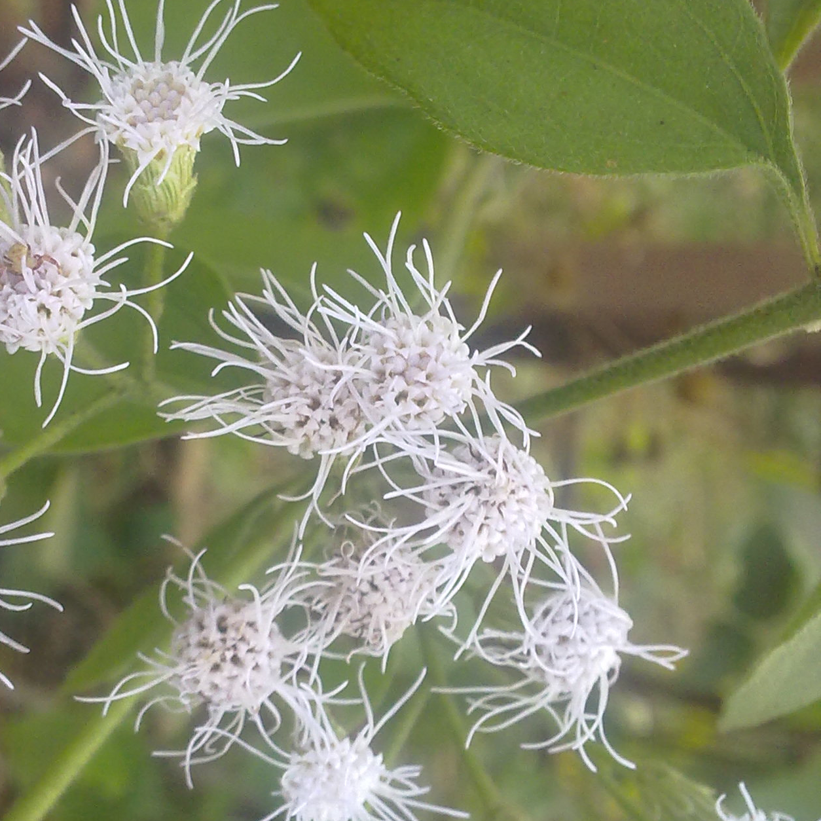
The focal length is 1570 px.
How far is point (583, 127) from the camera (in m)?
0.081
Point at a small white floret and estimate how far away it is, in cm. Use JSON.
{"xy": [22, 275], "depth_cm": 8.1}
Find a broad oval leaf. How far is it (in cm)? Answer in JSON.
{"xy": [562, 40], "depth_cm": 8.2}
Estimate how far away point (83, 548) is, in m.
0.162
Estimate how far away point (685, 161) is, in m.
0.082
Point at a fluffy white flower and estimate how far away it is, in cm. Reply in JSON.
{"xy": [349, 370], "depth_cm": 8.0}
